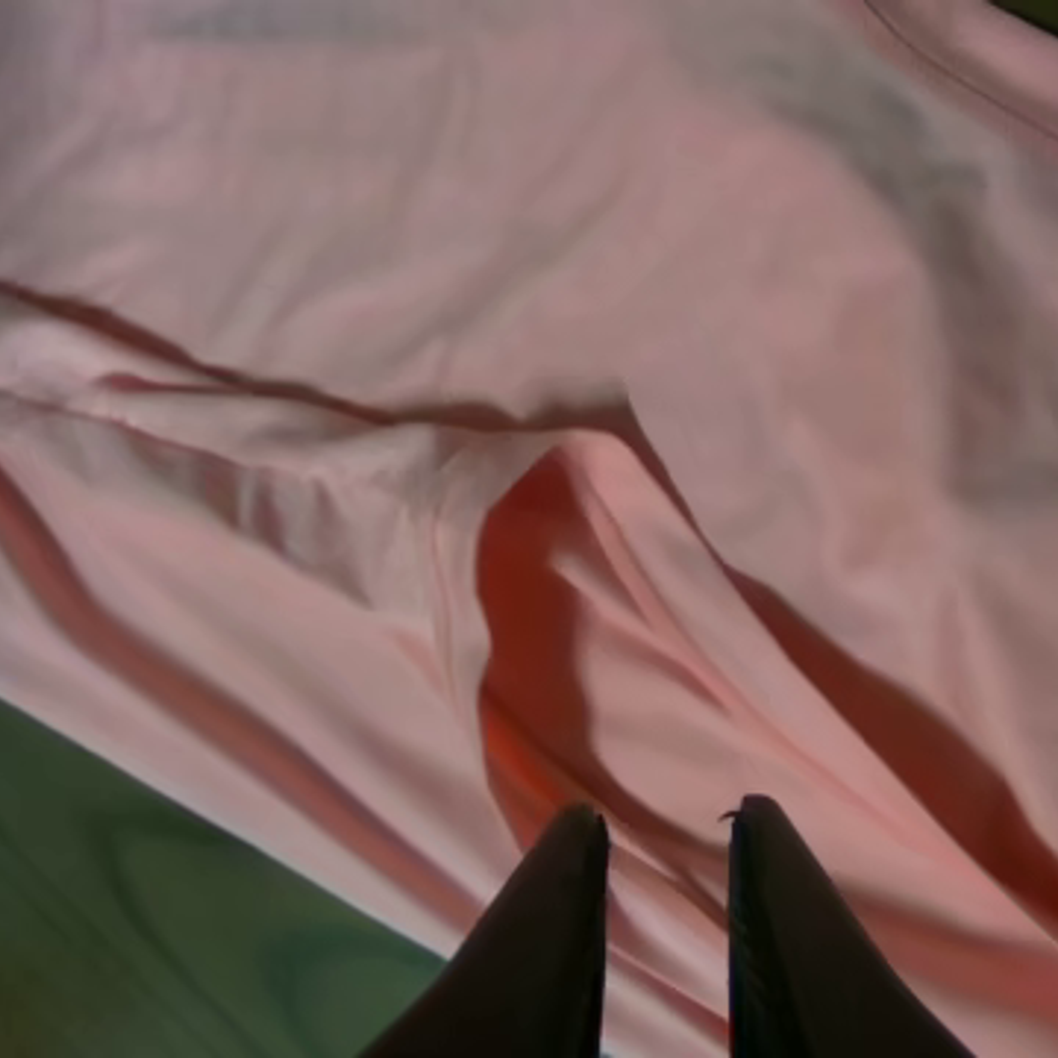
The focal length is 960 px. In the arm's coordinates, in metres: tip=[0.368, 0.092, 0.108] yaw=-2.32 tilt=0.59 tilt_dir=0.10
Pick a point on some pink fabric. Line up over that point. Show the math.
Pink fabric: at (648, 407)
Spot straight below the gripper: (922, 667)
Error right in the image: about -0.065 m
Error up in the image: about 0.057 m
Image right, in the arm's axes = (cos(yaw), sin(yaw)) = (cos(-2.32), sin(-2.32)) = (-0.681, -0.732)
Image up, in the arm's axes = (-sin(yaw), cos(yaw)) = (0.732, -0.681)
Move = error right * image right + error up * image up = -0.065 * (-0.681, -0.732) + 0.057 * (0.732, -0.681) = (0.086, 0.009) m
Target = tip + move = (0.368, 0.092) + (0.086, 0.009) = (0.454, 0.101) m
Length of the move = sqrt(0.086^2 + 0.009^2) = 0.086 m
Lined up before the move (within 0.02 m)? 0.086 >= 0.02, so no
